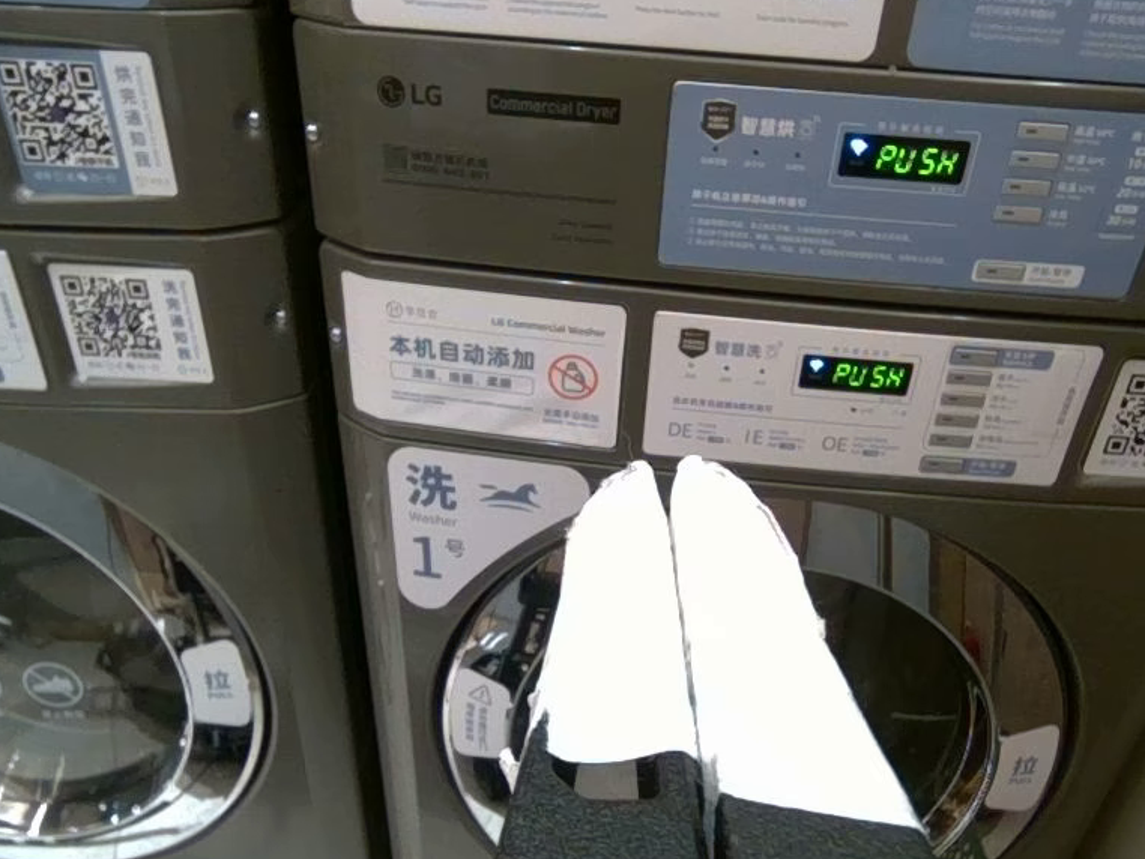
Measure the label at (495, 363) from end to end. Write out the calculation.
Real span ≈ 19.0 cm
Edges: (348, 345), (620, 379)
Span in the image = √((620 - 348)² + (379 - 345)²) = 274 px
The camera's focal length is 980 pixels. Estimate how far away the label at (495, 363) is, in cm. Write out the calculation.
Depth = focal length · real span / span in the image = 980 · 19.0 / 274 = 68.0 cm
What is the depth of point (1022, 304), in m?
0.593
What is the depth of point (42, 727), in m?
0.942
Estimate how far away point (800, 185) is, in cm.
56.2
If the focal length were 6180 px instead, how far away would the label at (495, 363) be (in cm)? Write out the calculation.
Depth = focal length · real span / span in the image = 6180 · 19.0 / 274 = 428.5 cm
